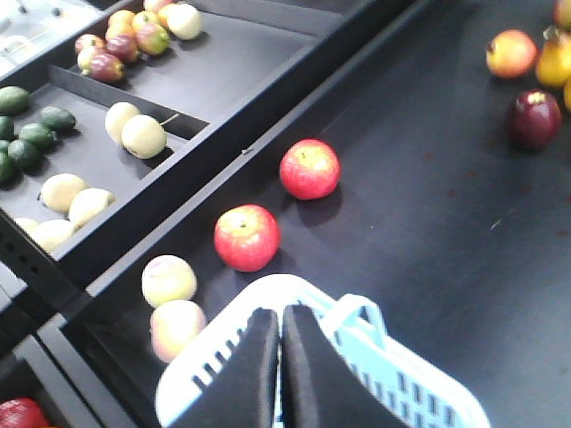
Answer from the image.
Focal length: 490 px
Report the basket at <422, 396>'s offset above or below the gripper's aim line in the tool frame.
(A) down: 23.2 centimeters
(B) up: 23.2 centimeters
A
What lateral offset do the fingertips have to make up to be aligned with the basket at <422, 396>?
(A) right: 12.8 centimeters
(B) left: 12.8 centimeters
A
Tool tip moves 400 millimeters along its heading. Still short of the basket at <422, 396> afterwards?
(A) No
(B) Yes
A
